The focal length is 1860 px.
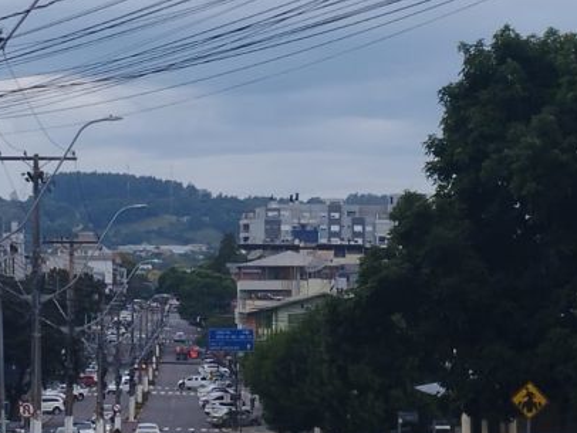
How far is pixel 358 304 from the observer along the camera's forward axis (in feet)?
161

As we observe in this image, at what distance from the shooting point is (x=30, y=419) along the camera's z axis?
59963mm

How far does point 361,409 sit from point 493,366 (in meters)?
26.1

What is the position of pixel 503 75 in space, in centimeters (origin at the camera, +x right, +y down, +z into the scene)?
(553, -363, 4819)

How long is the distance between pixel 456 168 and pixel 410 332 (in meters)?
4.48

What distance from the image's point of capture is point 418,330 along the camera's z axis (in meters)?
48.5

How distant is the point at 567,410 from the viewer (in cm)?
4709

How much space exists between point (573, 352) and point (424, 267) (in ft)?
14.5

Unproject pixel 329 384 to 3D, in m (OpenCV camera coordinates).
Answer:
(1.64, 6.85, 76.66)

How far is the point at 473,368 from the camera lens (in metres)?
47.4

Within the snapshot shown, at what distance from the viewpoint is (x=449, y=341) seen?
48250 millimetres

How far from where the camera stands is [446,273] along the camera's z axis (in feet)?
157

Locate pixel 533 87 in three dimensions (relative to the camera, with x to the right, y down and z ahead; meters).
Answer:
(6.32, -3.35, 48.41)

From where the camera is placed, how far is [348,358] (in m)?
51.9

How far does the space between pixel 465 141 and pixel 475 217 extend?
80.0 inches

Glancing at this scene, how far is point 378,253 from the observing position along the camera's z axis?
4930cm
